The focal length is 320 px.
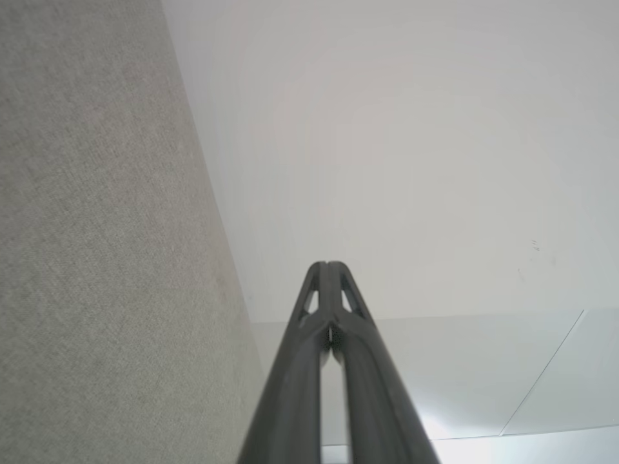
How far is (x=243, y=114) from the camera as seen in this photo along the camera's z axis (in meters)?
0.379

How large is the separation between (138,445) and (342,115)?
1.189 feet

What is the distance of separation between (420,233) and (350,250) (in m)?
0.110

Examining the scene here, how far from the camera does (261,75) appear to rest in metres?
0.352

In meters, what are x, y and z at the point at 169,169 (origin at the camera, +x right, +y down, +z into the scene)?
(-0.125, -0.056, 0.283)

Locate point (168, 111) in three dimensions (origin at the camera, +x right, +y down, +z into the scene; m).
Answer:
(-0.130, -0.111, 0.288)

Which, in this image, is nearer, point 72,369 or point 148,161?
point 72,369

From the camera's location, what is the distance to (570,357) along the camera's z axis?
63.1cm

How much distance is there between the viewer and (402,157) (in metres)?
0.398

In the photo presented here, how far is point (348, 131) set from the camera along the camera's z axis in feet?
1.257

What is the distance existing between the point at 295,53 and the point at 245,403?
17.95 inches

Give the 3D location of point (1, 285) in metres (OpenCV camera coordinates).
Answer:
(-0.138, 0.024, 0.141)

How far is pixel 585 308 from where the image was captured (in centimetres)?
54.2

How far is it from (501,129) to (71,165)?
0.425m

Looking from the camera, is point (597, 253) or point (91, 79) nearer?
point (91, 79)

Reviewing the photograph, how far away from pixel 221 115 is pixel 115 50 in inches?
6.54

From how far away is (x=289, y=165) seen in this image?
0.415 m

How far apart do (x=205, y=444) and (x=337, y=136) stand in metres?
0.364

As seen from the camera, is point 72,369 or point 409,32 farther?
point 409,32

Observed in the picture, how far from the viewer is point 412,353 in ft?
2.123

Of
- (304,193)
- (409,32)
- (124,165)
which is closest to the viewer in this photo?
(124,165)

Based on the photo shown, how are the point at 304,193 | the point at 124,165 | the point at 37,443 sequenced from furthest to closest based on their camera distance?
the point at 304,193 → the point at 124,165 → the point at 37,443

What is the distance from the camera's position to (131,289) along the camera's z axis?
0.226m
